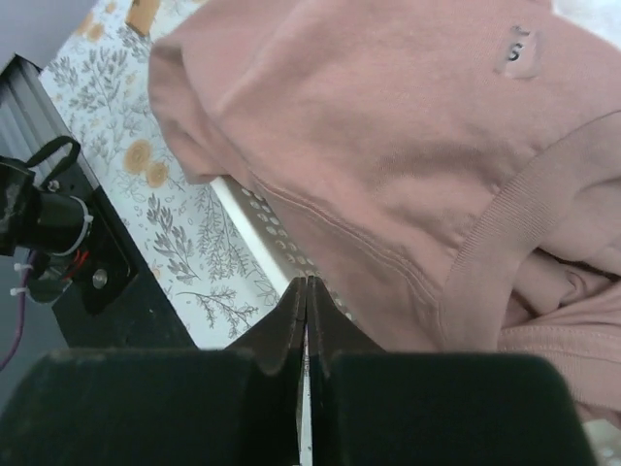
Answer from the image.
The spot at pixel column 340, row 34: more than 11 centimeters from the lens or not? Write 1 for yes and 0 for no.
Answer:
1
